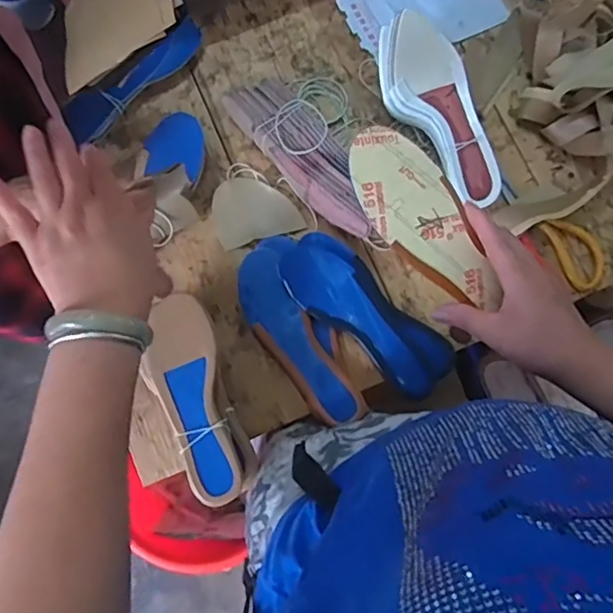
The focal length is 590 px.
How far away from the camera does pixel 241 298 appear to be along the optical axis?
0.733m

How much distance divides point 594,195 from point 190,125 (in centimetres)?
53.8

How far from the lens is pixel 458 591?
0.218 m

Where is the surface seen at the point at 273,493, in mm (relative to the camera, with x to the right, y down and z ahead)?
(-35, 185, 613)

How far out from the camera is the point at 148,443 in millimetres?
715

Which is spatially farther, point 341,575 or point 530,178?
point 530,178

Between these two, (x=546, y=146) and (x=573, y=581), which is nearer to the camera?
(x=573, y=581)

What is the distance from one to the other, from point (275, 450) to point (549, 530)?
46.1 cm

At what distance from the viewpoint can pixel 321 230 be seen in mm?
750

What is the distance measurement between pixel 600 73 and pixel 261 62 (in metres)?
0.435

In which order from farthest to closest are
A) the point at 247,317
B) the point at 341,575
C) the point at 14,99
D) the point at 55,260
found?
1. the point at 247,317
2. the point at 14,99
3. the point at 55,260
4. the point at 341,575

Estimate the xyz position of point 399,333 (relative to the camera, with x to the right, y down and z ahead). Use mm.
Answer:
(112, 29, 733)

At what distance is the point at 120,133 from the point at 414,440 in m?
0.575

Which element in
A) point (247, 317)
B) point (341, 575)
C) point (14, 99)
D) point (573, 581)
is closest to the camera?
point (573, 581)

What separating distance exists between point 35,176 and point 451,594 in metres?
0.365

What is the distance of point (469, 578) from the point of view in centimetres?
22.1

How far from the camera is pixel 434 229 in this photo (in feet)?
1.576

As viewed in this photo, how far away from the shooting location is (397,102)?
713 millimetres

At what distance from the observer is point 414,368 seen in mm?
726

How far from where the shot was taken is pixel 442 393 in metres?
0.977

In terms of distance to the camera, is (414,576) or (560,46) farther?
(560,46)

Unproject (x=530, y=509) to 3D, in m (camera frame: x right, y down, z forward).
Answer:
(0.093, 0.084, 0.261)

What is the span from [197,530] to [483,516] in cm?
94.0
